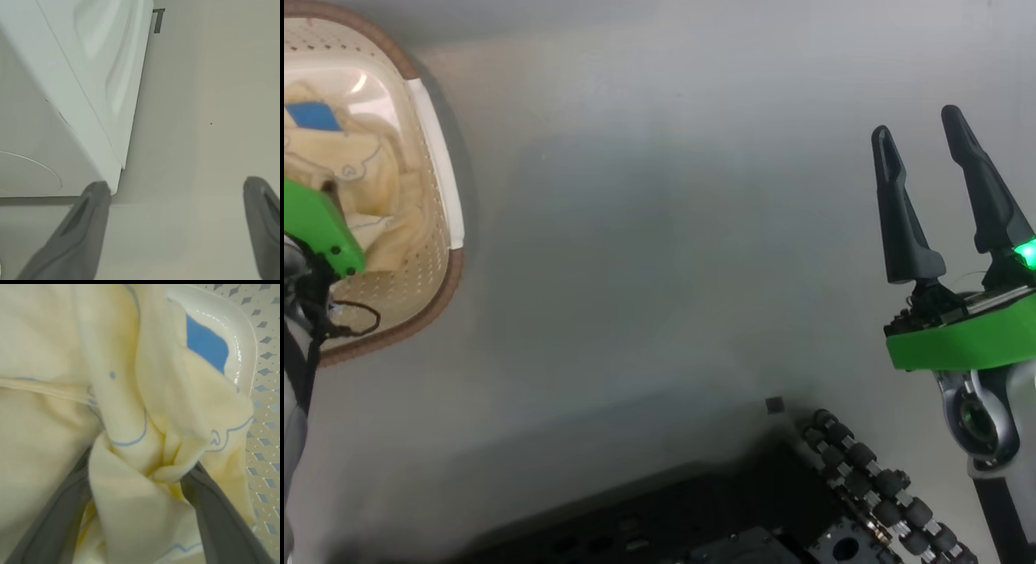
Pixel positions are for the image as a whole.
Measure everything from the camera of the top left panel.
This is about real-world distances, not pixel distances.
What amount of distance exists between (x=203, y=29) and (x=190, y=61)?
9.0 centimetres

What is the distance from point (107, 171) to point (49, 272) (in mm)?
307

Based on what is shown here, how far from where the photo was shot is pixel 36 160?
14.52 inches

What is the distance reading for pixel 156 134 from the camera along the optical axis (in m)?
0.50

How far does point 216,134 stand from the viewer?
475 mm

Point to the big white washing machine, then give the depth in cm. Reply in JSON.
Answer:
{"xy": [81, 3], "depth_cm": 33.6}

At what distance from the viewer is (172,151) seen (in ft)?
1.56

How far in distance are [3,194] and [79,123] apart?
19.5 cm

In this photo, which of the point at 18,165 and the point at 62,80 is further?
the point at 18,165

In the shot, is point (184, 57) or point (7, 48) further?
point (184, 57)

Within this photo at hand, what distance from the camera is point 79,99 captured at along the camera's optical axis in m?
0.33

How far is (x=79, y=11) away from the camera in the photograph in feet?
1.08

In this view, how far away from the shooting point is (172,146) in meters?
0.48

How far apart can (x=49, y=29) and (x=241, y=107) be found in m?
0.31

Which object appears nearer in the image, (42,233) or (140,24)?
(42,233)

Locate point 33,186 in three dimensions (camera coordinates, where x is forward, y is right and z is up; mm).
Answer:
(424, -126, -57)

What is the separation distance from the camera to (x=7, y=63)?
0.26m

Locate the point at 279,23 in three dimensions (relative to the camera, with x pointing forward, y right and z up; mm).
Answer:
(584, 246, 206)
